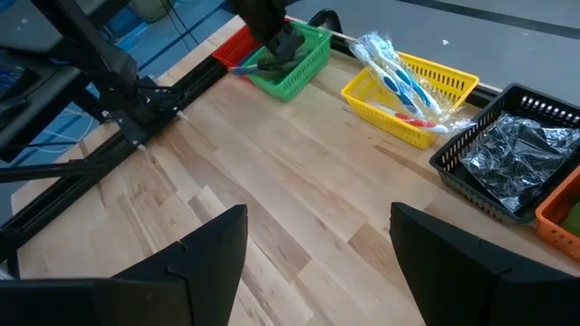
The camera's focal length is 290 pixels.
1. Is it the green bin at <306, 62> or point <382, 292> that's closer to the camera?
For the green bin at <306, 62> versus point <382, 292>, closer to the camera is point <382, 292>.
2. Is it point <374, 158> or point <320, 43> that's closer to the camera?
For point <374, 158> versus point <320, 43>, closer to the camera is point <374, 158>.
3. Is it point <510, 110> or point <14, 220> that's closer to the camera?
For point <510, 110> versus point <14, 220>, closer to the camera is point <510, 110>.
4. What's the range from the camera to point <273, 138>?
Seen from the camera, point <273, 138> lies at a depth of 520 mm.
5. Distance of point <299, 158> from the lens?
Seen from the camera, point <299, 158> lies at a depth of 476 mm.
6. What is the distance between point <14, 220> and the green bin at <306, 62>, measured point to point?
The distance from point <14, 220> to the green bin at <306, 62> is 659 mm.
7. Distance, point <382, 292> to point <273, 138>?
The real-world distance between point <382, 292> and point <273, 138> is approximately 302 mm.
8. Tell me the distance between point <320, 43> and point <510, 110>.
The Euclidean distance from point <320, 43> to point <510, 110> measures 354 mm.
